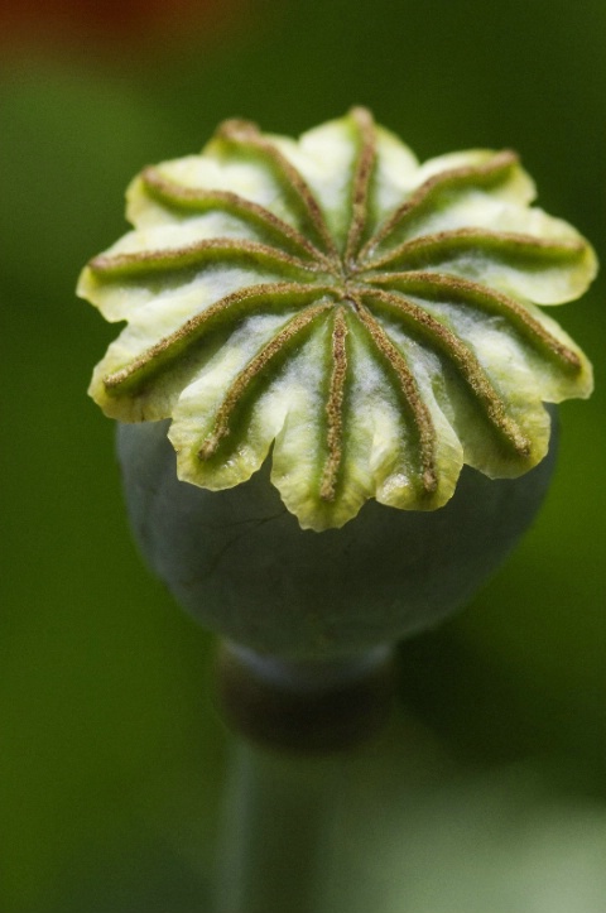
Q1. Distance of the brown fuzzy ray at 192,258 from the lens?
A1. Roughly 11.3 cm

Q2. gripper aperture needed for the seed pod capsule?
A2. Roughly 2.8 cm

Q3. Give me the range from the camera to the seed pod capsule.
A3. Roughly 10.7 cm

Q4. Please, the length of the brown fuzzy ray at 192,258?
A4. Roughly 1.4 cm

